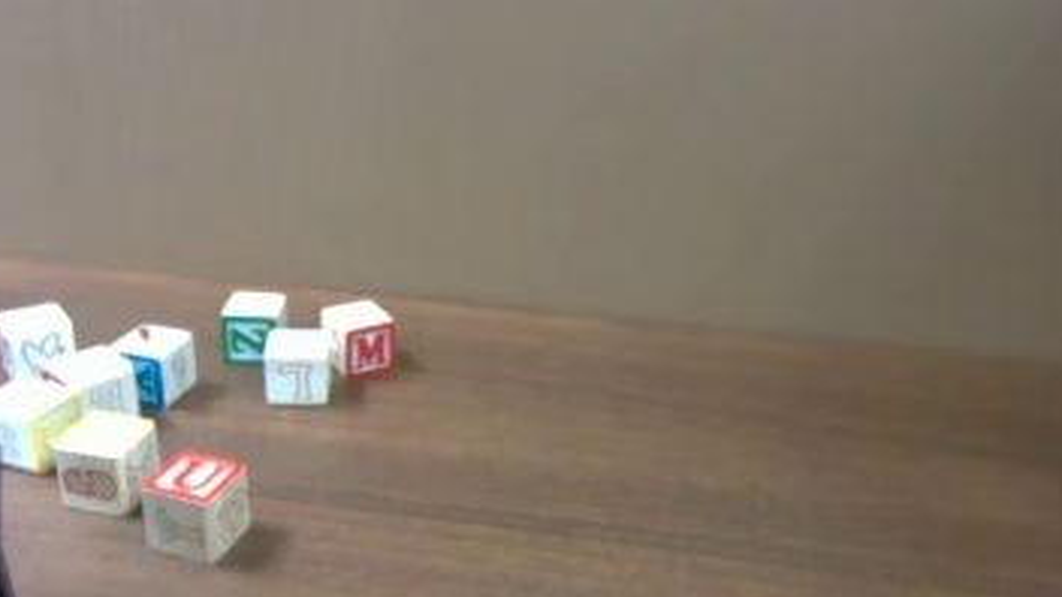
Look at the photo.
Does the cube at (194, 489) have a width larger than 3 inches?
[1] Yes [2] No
2
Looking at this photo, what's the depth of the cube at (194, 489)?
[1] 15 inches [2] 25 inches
1
